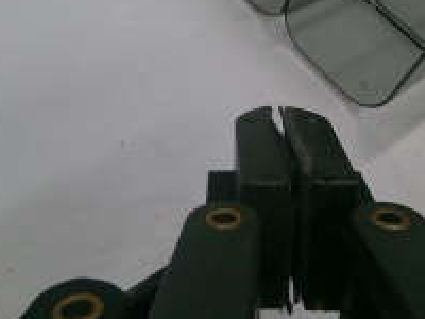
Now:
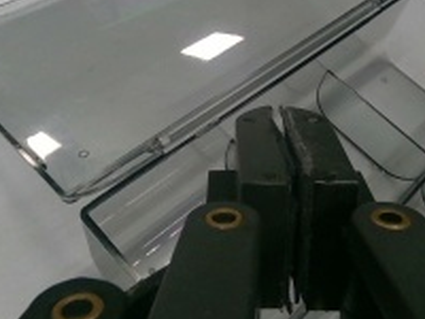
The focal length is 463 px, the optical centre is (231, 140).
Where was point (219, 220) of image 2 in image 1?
on the gripper
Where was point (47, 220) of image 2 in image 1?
out of view
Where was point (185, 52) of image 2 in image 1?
out of view
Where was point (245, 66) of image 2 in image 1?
out of view
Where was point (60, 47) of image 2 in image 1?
out of view
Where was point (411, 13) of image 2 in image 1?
out of view
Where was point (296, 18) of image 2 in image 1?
out of view
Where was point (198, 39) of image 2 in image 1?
out of view
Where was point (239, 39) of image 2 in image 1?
out of view
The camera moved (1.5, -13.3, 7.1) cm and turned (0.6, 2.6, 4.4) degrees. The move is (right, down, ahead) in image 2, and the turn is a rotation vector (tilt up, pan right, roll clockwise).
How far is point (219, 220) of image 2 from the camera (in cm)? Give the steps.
Match in image 1: it moves with the camera, so can't triangulate
Estimated depth: about 7.2 cm
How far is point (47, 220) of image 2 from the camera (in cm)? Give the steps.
Match in image 1: out of view, so can't triangulate
Estimated depth: about 16.7 cm
